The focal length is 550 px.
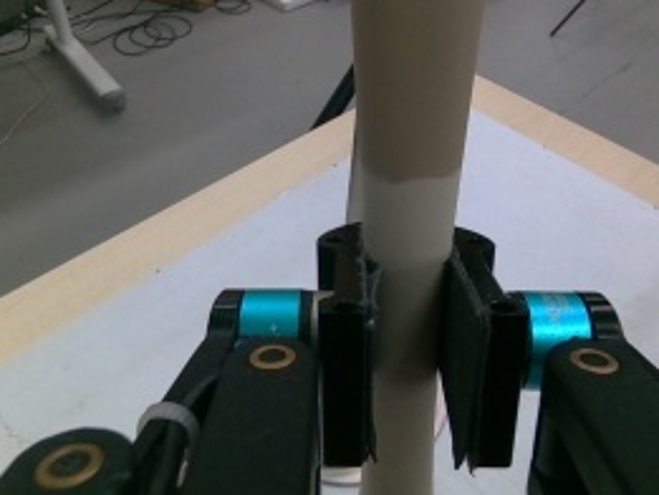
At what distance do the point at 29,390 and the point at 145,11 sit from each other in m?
2.090

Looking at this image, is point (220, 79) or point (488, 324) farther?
point (220, 79)

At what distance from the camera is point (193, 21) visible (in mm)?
2089

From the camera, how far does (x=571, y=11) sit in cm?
228.5

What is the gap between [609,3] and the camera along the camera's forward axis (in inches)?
96.42

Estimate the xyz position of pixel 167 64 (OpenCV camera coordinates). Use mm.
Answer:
(-548, -624, 1879)

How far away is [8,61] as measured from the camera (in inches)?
72.48

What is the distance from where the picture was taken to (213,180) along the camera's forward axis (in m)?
1.494

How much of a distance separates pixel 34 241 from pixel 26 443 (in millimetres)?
1116

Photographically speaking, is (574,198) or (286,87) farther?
(286,87)

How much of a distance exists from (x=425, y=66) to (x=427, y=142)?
0.011 metres

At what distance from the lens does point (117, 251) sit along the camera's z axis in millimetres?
472

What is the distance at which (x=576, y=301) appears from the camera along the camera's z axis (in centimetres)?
8.1

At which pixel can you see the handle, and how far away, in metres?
[407, 195], 0.082 metres

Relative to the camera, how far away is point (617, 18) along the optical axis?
7.690 ft

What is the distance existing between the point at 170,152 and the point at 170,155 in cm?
1.5

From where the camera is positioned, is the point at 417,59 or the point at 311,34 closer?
the point at 417,59

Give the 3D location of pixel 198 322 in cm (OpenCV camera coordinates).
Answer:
(-9.8, 5.6, 41.4)
